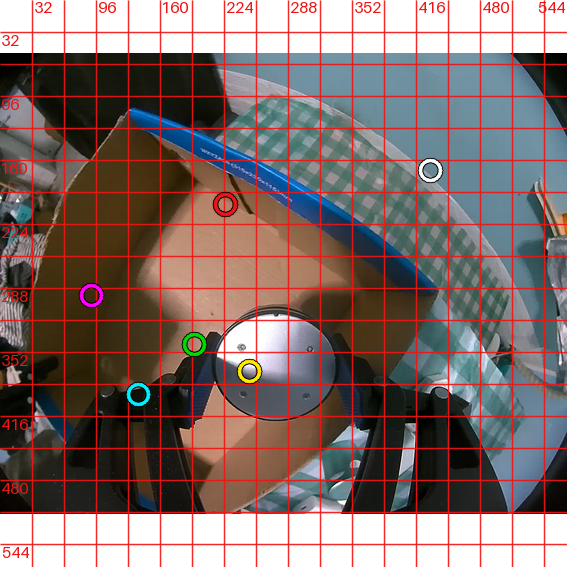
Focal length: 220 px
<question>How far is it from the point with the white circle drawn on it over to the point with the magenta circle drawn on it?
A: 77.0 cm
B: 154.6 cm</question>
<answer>A</answer>
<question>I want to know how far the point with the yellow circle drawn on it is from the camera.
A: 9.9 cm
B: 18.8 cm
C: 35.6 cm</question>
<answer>A</answer>
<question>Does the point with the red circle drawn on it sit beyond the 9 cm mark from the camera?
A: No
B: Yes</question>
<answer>B</answer>
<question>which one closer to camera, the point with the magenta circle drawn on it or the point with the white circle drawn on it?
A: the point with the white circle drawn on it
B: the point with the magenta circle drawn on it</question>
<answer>B</answer>
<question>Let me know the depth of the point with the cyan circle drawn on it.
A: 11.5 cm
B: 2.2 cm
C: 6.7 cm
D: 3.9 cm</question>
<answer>C</answer>
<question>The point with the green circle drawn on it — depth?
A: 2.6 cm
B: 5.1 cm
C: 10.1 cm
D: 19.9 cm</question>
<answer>D</answer>
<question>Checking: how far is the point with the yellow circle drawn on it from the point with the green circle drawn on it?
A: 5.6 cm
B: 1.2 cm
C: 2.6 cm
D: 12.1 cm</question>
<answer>D</answer>
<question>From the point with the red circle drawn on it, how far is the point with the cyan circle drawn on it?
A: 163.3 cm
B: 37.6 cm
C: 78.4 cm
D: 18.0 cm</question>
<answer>D</answer>
